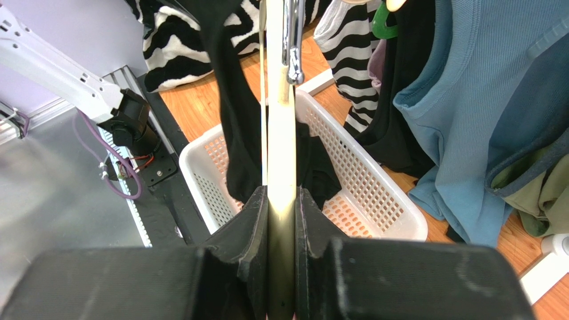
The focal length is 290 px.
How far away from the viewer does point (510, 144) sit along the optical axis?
369mm

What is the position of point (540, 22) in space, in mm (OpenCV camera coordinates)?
(200, -105, 219)

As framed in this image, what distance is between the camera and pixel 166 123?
0.683 m

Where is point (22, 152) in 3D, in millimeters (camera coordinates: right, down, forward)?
(-624, -15, 686)

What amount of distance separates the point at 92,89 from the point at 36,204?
0.331 m

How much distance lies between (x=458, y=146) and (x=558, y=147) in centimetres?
9.1

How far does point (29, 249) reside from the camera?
0.557m

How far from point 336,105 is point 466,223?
13.51 inches

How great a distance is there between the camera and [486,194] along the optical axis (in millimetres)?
430

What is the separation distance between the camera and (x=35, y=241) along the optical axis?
0.563m

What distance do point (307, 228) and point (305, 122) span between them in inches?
18.88

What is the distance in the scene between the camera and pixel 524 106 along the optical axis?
0.314 m

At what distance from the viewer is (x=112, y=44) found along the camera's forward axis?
0.747 metres

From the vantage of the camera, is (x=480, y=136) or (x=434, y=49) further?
(x=480, y=136)

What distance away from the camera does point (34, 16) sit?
0.624m

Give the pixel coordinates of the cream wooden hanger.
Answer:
[281, 153]

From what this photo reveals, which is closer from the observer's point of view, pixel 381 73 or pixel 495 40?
pixel 495 40

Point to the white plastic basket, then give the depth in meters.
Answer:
(409, 230), 0.404 meters

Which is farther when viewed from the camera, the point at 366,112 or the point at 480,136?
the point at 366,112
